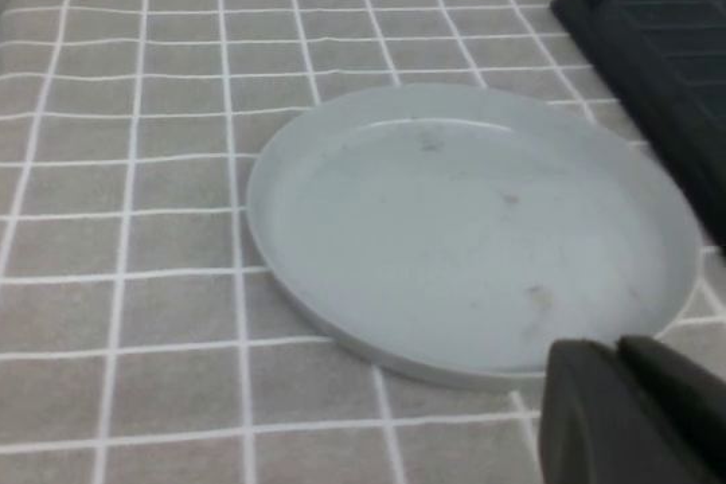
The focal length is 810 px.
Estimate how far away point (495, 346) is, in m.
0.321
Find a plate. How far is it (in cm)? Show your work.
Location: (452, 229)
Edge pixels: (249, 182), (690, 292)
Apparent size = √((690 - 249)² + (292 - 182)²) = 455 px
True size ≈ 19.3 cm
Depth = focal length · true size / apparent size = 810 · 19.3 / 455 = 34.4 cm
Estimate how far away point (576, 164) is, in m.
0.415
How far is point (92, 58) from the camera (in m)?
0.480
